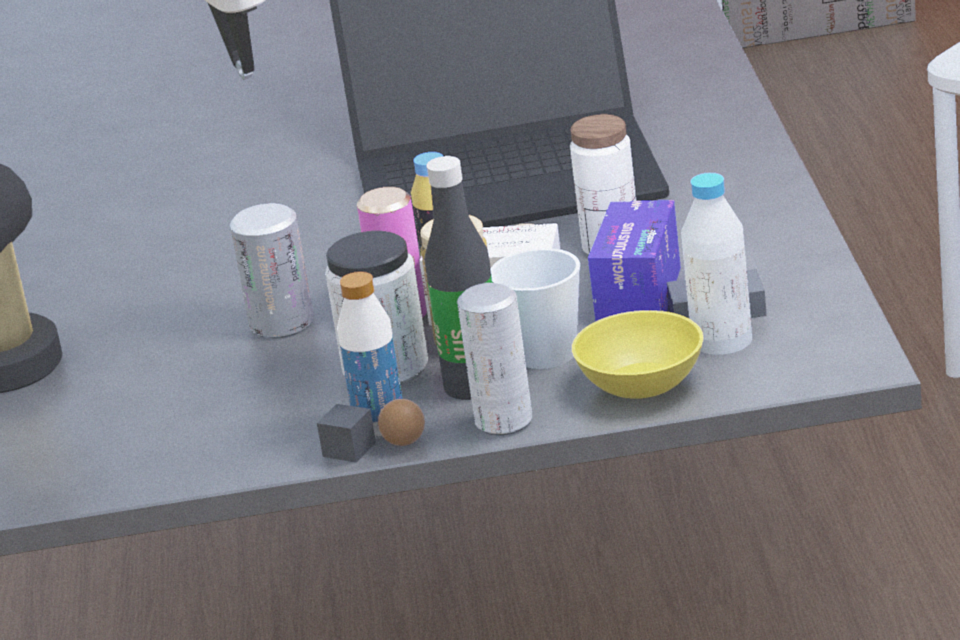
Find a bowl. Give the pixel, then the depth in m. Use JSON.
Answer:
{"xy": [638, 352], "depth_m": 2.422}

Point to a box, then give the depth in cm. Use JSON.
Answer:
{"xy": [634, 258], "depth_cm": 245.6}

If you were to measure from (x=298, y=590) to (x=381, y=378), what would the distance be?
98.9 centimetres

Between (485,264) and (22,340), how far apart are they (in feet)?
1.65

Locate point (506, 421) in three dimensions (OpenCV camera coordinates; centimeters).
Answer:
(2.4, 9.2, 232.9)

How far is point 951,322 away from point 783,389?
1.21m

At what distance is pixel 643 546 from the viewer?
326.7cm

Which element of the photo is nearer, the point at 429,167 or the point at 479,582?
the point at 429,167

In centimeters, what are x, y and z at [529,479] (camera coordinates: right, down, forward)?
(6.7, 21.5, 344.6)

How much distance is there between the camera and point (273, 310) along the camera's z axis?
100.25 inches

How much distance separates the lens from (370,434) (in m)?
2.35

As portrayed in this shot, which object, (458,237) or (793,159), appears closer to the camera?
(458,237)

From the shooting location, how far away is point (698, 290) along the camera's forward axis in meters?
2.40

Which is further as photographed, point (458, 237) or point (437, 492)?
point (437, 492)

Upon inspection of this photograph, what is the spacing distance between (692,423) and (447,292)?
0.834ft

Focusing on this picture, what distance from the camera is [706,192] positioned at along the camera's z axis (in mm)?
2360

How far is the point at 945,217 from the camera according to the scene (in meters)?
3.43

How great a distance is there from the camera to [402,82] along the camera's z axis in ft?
9.51

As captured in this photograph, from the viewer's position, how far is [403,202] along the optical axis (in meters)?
2.50
